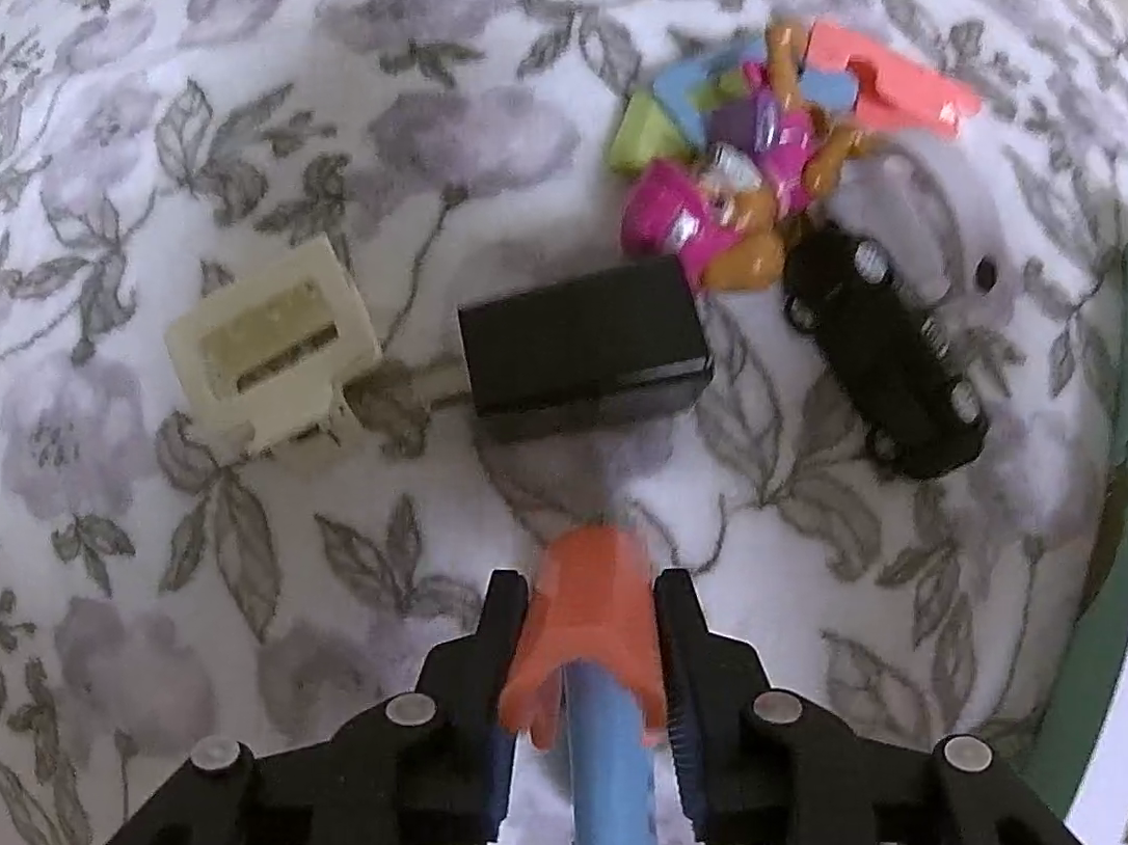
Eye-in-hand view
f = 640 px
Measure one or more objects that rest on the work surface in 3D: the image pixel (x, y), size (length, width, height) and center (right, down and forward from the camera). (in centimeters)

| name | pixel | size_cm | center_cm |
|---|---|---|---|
| black box | [622, 345] | [4.9, 3.0, 3.9] | [0.4, -1.2, 14.8] |
| colorful plastic toy | [775, 127] | [3.7, 3.2, 4.1] | [5.7, -7.4, 16.1] |
| cream plastic part | [265, 361] | [5.1, 4.6, 2.8] | [-7.0, -1.3, 15.2] |

